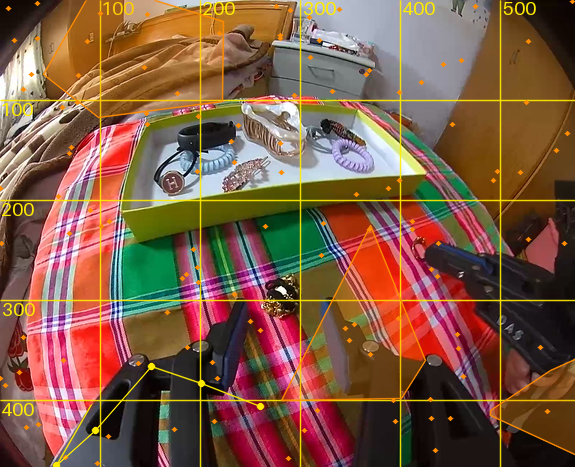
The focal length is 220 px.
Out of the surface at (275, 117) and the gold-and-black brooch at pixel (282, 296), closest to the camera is the gold-and-black brooch at pixel (282, 296).
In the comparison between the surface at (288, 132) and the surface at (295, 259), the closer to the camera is the surface at (295, 259).
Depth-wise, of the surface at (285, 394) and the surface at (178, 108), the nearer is the surface at (285, 394).
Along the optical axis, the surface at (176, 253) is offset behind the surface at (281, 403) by 4.2 cm.
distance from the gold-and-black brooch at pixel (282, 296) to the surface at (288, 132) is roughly 14.2 cm
